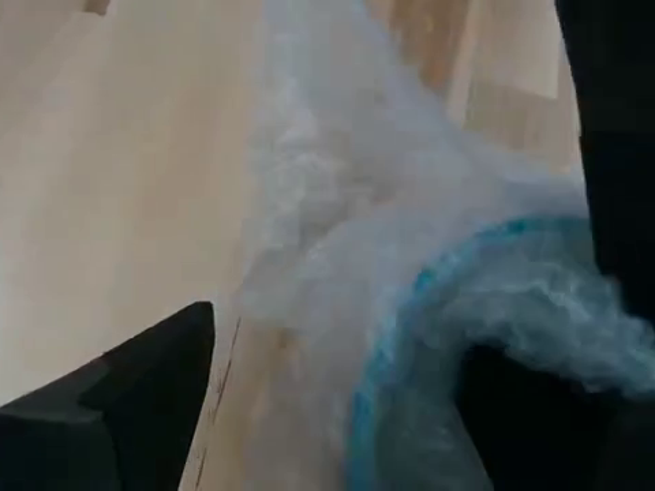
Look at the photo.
distance camera to the spot at 625,203: 7.4 centimetres.
the spot at 171,218 range from camera: 17.9 centimetres.
Distance (the spot at 609,237, the spot at 171,218): 15.1 centimetres.
the spot at 420,98 vs the spot at 609,237 nearer: The spot at 609,237.
the spot at 82,143 camera depth: 18.1 centimetres.
